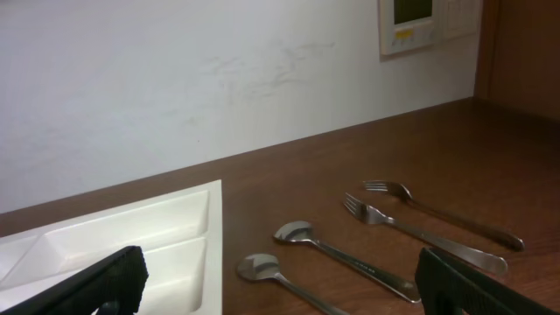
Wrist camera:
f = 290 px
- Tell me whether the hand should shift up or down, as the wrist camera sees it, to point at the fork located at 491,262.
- Down, in the camera frame.
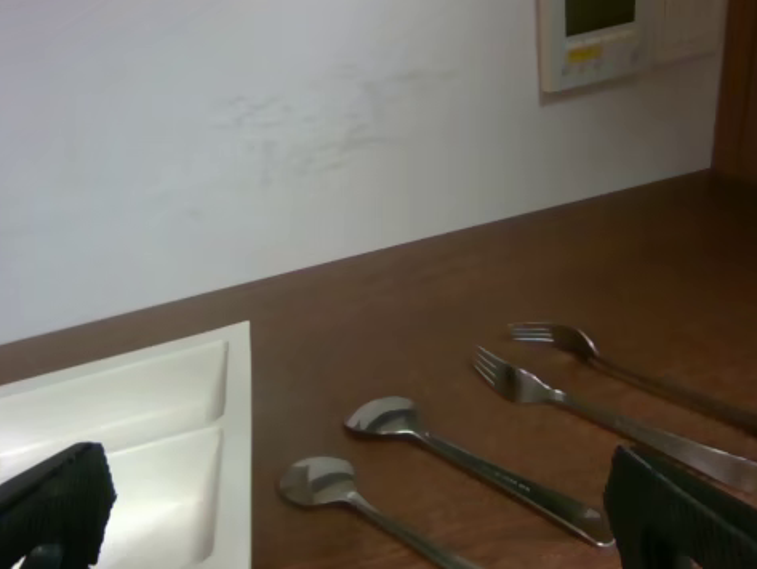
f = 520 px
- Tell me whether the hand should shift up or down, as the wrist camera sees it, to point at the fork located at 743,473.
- Down, in the camera frame.
